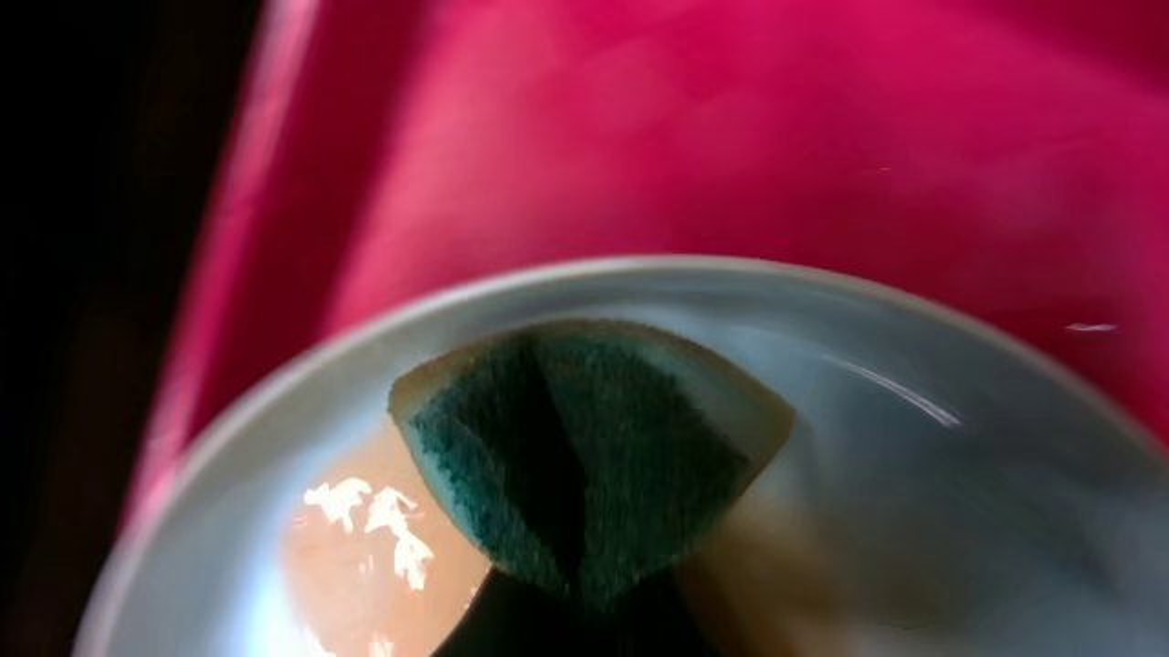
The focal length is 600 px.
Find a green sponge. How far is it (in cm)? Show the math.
Location: (594, 435)
Edges: (478, 344), (700, 536)
Apparent size = √((700 − 478)² + (536 − 344)²) = 294 px
Physical size ≈ 3.8 cm
Distance = focal length × physical size / apparent size = 600 × 3.8 / 294 = 7.8 cm
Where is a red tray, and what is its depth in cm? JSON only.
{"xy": [910, 145], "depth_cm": 9.0}
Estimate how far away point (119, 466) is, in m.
0.11
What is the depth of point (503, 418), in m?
0.07
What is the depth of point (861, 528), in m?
0.10
